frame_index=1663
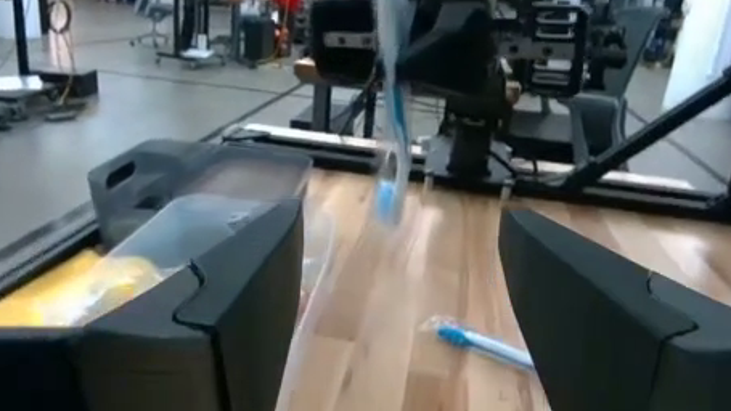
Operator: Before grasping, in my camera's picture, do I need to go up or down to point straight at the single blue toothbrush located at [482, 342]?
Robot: Down
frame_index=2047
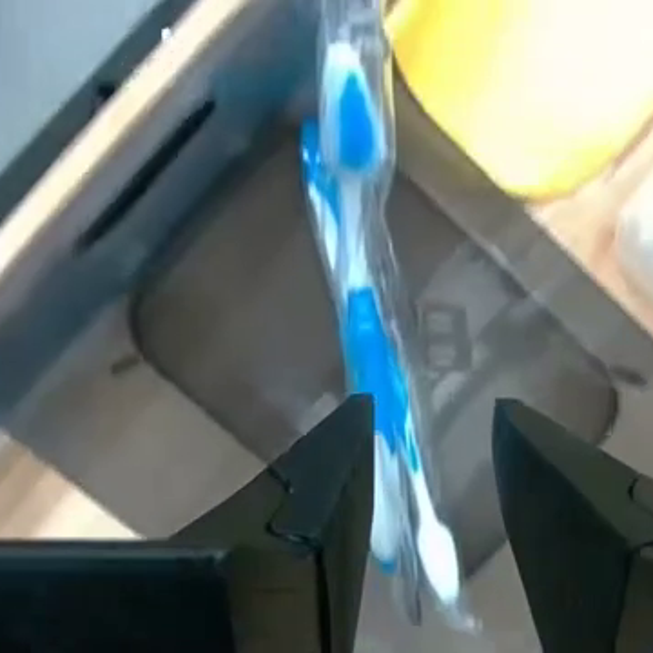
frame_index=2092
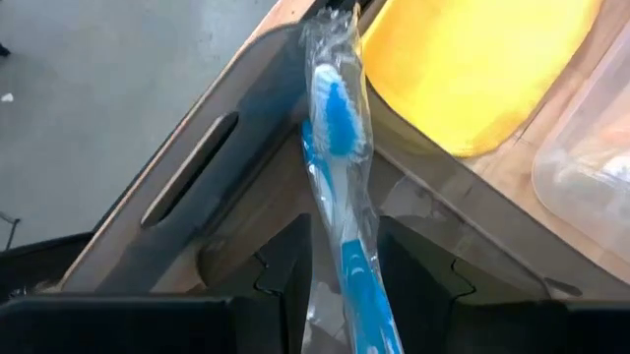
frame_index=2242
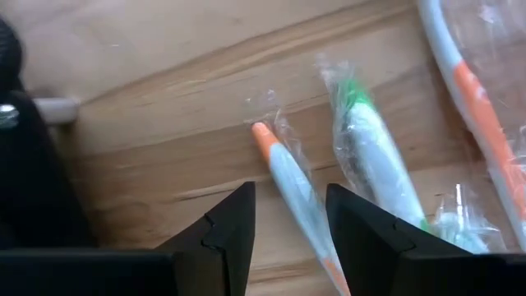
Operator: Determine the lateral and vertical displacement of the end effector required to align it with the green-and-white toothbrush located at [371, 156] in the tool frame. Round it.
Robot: 1 inch right and 1 inch up
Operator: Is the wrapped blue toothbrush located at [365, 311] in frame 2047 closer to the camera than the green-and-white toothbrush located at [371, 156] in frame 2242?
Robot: No
